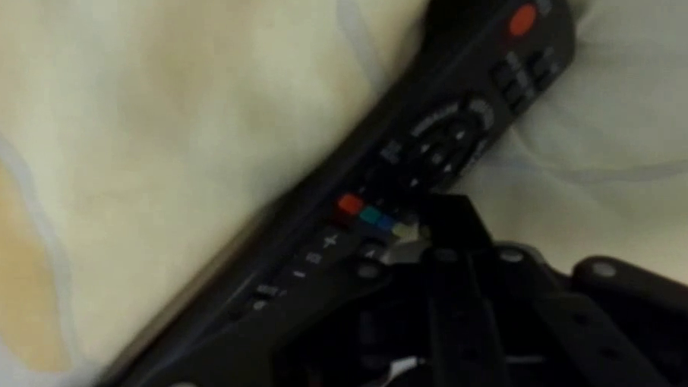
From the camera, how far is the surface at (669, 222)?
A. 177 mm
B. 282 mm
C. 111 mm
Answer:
A
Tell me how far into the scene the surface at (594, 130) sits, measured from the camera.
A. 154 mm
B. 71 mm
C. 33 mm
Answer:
A
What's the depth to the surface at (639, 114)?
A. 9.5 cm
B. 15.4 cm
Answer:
B
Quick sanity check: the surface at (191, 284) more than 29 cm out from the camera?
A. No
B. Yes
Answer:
A
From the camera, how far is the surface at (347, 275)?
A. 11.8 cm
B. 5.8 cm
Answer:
A
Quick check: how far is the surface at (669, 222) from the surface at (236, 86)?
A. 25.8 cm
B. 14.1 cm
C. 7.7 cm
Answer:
B
